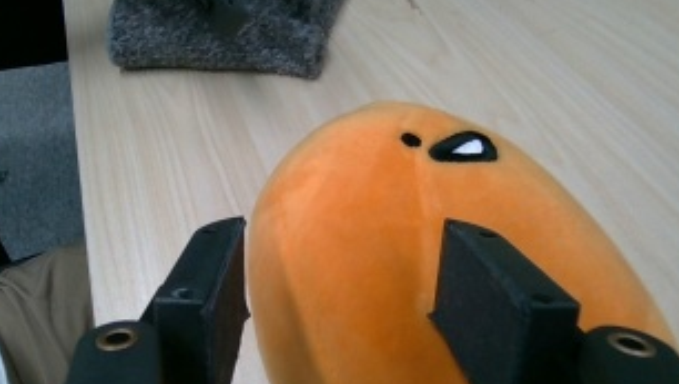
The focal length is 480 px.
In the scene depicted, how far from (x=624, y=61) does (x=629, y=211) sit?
5.07 inches

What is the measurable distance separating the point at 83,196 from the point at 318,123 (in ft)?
0.486

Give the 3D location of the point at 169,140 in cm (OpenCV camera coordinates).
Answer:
(-10.7, -3.2, 29.8)

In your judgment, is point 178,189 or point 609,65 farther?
point 609,65

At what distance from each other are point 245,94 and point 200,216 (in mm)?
104

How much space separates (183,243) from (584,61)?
0.924 ft

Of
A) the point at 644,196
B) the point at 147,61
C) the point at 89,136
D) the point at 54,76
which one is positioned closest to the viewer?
the point at 644,196

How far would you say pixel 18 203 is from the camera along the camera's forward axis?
1145mm

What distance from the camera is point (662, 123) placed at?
29.8cm

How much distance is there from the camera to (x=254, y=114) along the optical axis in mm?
312

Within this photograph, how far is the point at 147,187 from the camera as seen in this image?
275mm

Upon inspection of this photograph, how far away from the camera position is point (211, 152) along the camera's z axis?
29.1cm

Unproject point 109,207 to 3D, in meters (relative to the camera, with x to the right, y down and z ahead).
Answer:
(-0.132, 0.009, 0.265)

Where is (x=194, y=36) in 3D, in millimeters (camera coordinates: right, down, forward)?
(-99, -106, 326)

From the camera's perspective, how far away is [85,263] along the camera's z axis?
1.124 feet

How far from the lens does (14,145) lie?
1278mm

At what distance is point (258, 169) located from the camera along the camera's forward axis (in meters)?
0.281

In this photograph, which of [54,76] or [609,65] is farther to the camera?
[54,76]

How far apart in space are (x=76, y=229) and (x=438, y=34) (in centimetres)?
102.8

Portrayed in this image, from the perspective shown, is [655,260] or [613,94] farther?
[613,94]

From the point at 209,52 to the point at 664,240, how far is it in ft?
0.933

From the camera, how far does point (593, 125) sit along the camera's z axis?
298 millimetres

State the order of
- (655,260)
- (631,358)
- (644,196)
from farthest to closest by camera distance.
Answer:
(644,196) → (655,260) → (631,358)
